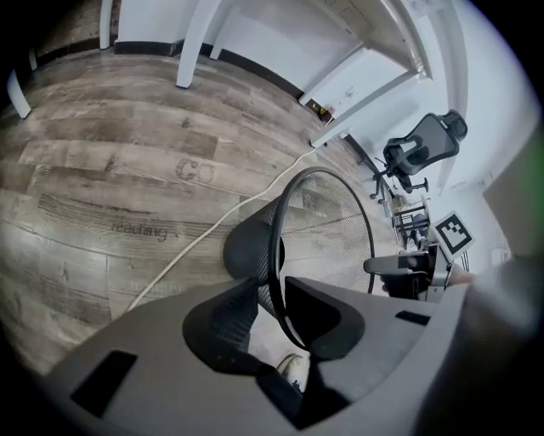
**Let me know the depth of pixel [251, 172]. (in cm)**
42.2 cm

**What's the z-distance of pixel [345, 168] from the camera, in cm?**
94.4 cm

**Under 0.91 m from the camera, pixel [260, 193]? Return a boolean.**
True

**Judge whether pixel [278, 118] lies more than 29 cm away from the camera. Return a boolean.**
True

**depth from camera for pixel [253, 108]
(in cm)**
51.2 cm

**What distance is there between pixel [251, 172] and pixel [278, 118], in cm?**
43.1 cm

